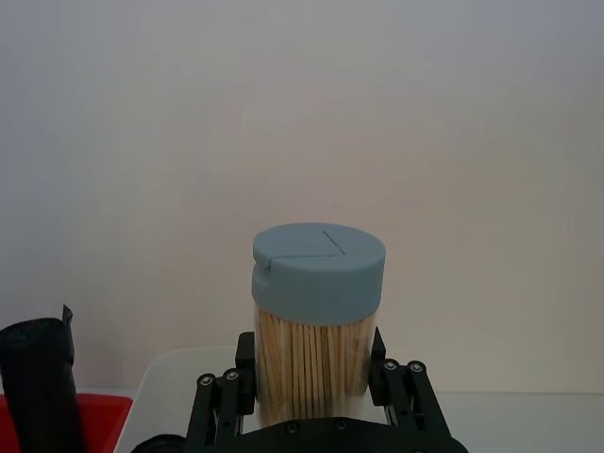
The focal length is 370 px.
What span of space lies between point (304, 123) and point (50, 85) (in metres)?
0.234

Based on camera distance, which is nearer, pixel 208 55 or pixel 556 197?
pixel 208 55

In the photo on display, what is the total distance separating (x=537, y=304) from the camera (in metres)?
0.449

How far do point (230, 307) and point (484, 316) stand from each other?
30.6 cm

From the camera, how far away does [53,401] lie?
0.298 meters

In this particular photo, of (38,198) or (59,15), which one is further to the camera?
(38,198)

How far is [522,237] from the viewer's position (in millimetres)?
414

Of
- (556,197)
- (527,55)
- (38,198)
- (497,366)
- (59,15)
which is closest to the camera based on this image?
(59,15)

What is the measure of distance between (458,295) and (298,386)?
36.8 centimetres

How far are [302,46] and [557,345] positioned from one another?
0.478 metres

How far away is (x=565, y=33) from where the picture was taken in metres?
0.333

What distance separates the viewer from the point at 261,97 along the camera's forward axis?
0.347 m

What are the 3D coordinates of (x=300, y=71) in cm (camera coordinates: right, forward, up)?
(0.0, 34.0, 14.3)

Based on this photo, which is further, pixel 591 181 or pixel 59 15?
pixel 591 181

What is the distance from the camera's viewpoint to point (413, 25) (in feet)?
1.078

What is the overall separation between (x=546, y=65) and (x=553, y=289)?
257 mm

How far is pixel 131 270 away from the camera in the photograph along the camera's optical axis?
1.317 ft

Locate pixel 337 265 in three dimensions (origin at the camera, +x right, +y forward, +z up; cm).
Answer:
(1.1, 10.9, -1.1)

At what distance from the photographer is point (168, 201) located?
1.237ft

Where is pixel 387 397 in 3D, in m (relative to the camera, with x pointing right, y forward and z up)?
(0.030, 0.127, -0.059)

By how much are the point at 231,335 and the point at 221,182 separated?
18.4cm

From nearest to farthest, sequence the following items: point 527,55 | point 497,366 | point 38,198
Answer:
point 527,55 → point 38,198 → point 497,366

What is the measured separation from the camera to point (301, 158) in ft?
1.211
